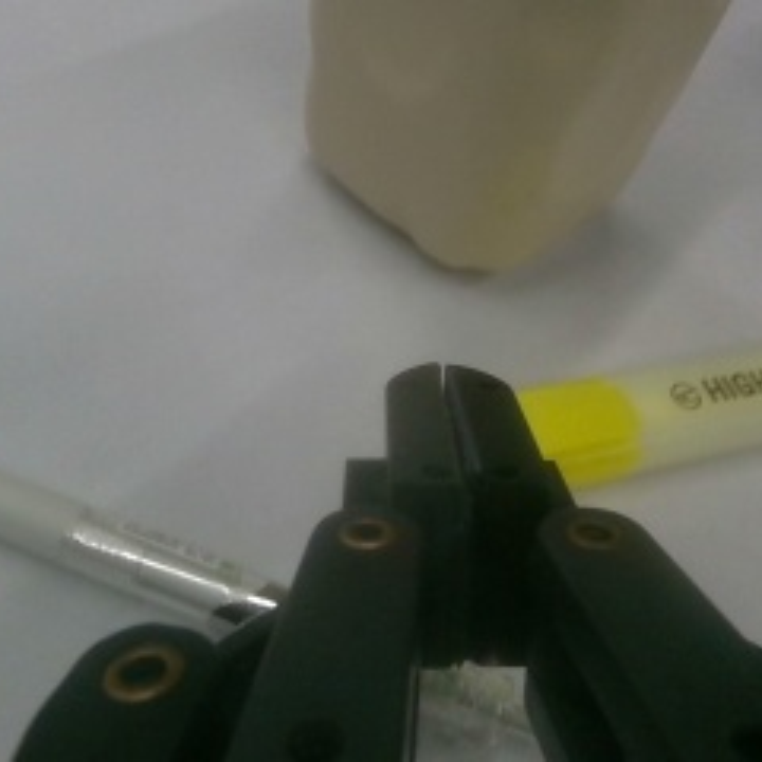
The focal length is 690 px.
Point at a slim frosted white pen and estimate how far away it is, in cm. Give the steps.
Pixel: (128, 557)
Opposite edges: (38, 558), (64, 496)
Size in pixels = sqrt((64 - 38)^2 + (558 - 496)^2) = 67 px
Real size ≈ 1.2 cm
Depth = focal length * real size / size in pixels = 690 * 1.2 / 67 = 12.4 cm
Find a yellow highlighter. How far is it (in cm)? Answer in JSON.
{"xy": [709, 404], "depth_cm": 15.9}
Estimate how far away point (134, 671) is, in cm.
5.7
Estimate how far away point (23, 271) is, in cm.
16.8
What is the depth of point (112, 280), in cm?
17.1
